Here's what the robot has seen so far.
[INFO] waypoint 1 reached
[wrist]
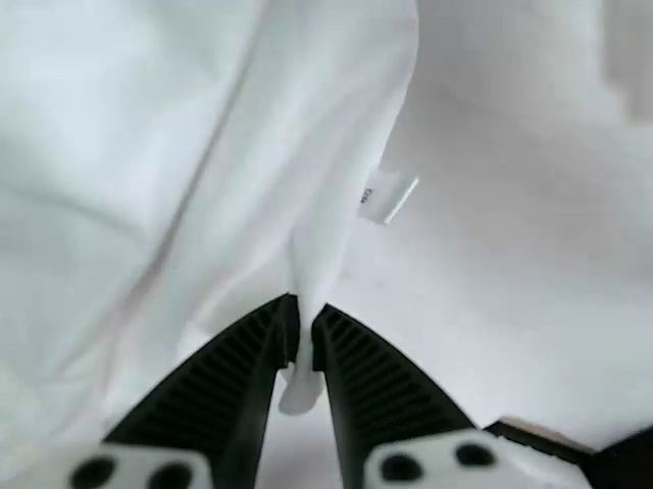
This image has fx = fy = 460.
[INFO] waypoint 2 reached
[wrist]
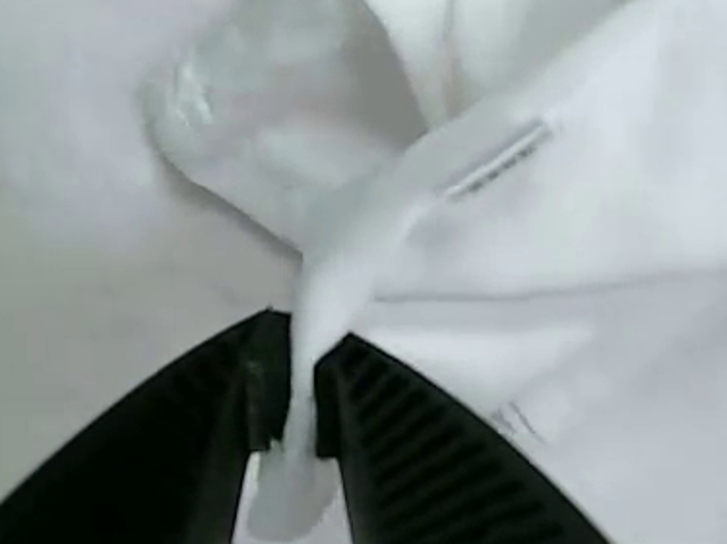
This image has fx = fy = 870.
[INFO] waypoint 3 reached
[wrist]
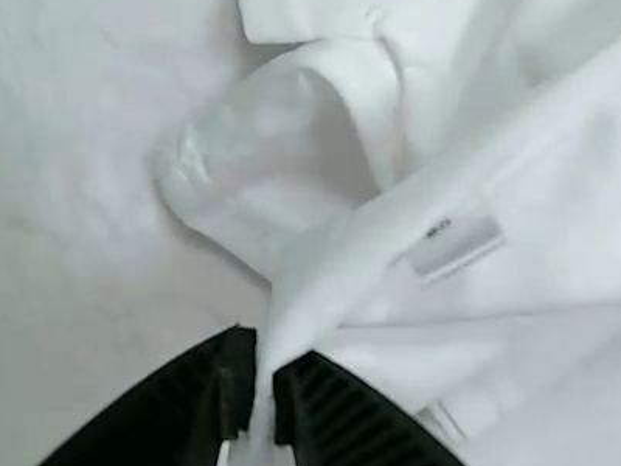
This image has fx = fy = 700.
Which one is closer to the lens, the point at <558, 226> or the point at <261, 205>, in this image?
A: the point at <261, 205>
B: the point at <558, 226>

B

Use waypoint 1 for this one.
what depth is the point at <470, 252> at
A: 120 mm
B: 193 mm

B

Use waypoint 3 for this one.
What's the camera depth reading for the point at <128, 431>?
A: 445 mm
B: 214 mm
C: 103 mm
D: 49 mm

C

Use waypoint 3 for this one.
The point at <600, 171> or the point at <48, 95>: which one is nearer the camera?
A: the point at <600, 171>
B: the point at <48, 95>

A

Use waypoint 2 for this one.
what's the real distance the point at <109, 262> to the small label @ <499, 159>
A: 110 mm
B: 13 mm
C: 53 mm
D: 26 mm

A

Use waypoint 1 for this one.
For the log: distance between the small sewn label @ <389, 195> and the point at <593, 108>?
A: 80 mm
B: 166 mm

A

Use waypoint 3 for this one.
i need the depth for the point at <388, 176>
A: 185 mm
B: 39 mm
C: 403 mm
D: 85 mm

A

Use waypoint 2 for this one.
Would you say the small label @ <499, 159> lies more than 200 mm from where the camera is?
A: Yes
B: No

B

